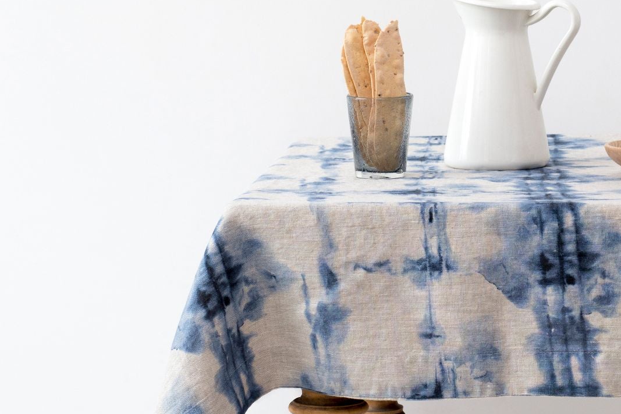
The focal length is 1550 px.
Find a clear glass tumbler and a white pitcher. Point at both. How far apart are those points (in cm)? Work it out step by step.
Clear glass tumbler: at (380, 134), depth ~ 188.1 cm
White pitcher: at (500, 83), depth ~ 195.4 cm
Offset in the image plane ~ 16.3 cm
Depth offset = 195.4 - 188.1 = 7.3 cm
Distance = sqrt(offset in the image plane**2 + depth offset**2) = sqrt(16.3**2 + 7.3**2) = 17.9 cm
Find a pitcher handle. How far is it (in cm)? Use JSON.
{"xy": [560, 45], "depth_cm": 196.9}
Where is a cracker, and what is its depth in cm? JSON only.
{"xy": [387, 110], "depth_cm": 187.9}
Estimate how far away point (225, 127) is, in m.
2.580
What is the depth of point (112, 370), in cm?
262.9
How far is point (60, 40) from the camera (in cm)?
257.1
